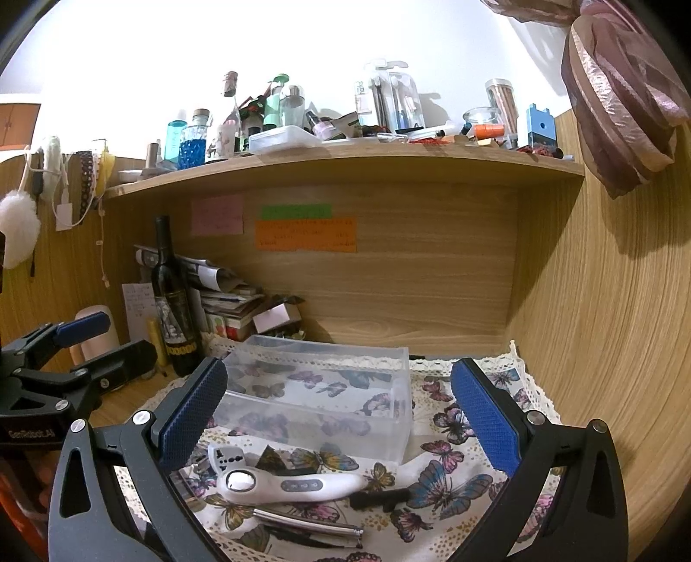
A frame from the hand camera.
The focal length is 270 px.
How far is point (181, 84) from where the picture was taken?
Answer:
49.0 cm from the camera.
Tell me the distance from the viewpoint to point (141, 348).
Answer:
Maybe 11.1 cm.
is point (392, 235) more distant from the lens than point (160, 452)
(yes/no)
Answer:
yes
